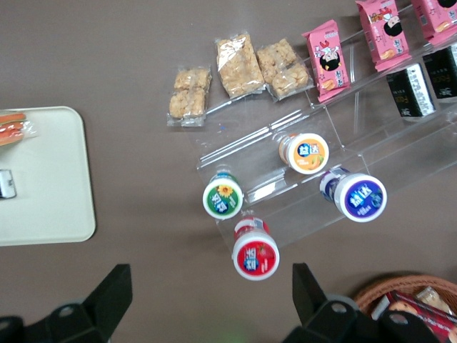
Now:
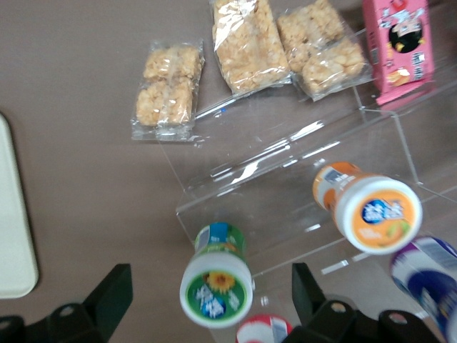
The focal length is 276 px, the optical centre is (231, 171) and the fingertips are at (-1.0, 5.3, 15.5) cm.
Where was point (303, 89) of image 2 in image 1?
[273, 94]
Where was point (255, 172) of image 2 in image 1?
[245, 146]
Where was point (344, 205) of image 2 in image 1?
[289, 148]
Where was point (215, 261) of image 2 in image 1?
[222, 180]
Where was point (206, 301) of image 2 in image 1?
[217, 202]
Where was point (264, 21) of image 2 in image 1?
[248, 53]
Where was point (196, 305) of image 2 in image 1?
[212, 205]
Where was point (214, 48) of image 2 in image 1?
[218, 69]
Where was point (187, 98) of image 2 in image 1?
[201, 100]
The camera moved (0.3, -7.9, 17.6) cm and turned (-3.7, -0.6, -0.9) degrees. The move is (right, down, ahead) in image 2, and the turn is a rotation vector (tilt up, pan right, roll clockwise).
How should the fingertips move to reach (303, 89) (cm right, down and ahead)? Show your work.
Match in image 1: (273, 94)
Lens distortion: small
Without the rotation = (273, 94) rotated by (3.7, 0.6, 0.9) degrees = (278, 75)
Parallax in x = 278 − 303 = -25 px
Pixels from centre = 278 − 231 = 47 px
Depth = (focal length × move right − pixels from centre × move ahead) ÷ parallax = (276 × 0.3 − 47 × 17.6) ÷ (-25) = (82.8 − 827.2) ÷ (-25) = -744.4 ÷ (-25) = 29.8 cm
Right of the camera = (x − centre x) × depth ÷ focal length = (303 − 231) × 29.8 ÷ 276 = 7.8 cm
Down from the camera = (y − centre y) × depth ÷ focal length = (89 − 171) × 29.8 ÷ 276 = -8.9 cm
From the fingertips = (right, down, depth) − fingertips = (7.8, -8.9, 29.8) − (-1.0, 5.3, 15.5) = (8.8, -14.2, 14.3) cm
Between the fingers? no
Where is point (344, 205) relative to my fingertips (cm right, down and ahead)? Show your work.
Match in image 1: (289, 148)
Lens distortion: small
Without the rotation = (289, 148) rotated by (3.7, 0.6, 0.9) degrees = (293, 131)
Parallax in y = 131 − 205 = -74 px
Pixels from centre = 131 − 171 = -40 px
Depth = (focal length × move down − pixels from centre × move ahead) ÷ parallax = (276 × (-7.9) − (-40) × 17.6) ÷ (-74) = (-2180.4 − (-704)) ÷ (-74) = -1476.4 ÷ (-74) = 20.0 cm
Right of the camera = (x − centre x) × depth ÷ focal length = (344 − 231) × 20.0 ÷ 276 = 8.2 cm
Down from the camera = (y − centre y) × depth ÷ focal length = (205 − 171) × 20.0 ÷ 276 = 2.5 cm
From the fingertips = (right, down, depth) − fingertips = (8.2, 2.5, 20.0) − (-1.0, 5.3, 15.5) = (9.2, -2.8, 4.5) cm
Between the fingers? no
